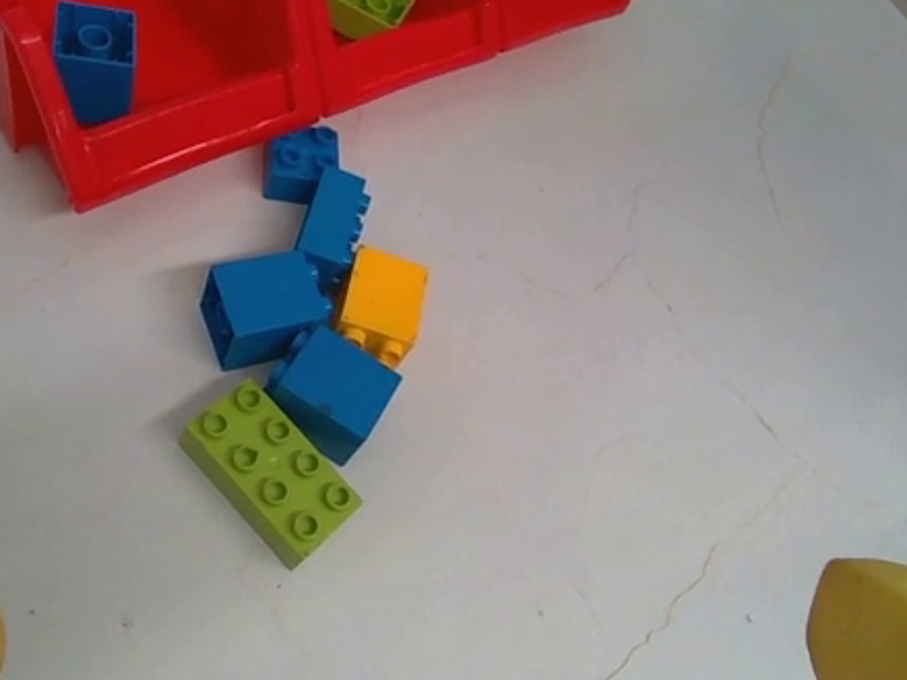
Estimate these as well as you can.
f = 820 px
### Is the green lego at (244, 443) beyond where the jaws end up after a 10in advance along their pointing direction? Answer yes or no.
no

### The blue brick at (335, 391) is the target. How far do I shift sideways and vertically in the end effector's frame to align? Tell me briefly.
Shift 0.9in to the left and 3.4in down.

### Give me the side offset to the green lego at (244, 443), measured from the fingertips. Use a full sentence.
Compared with the fingertips, the green lego at (244, 443) sits off to the side by 2.1in to the left.

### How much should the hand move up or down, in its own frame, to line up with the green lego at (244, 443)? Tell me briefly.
Move 3.9in down.

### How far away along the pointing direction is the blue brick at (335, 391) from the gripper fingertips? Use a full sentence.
The approach-axis offset between the TCP and the blue brick at (335, 391) is 7.3in.

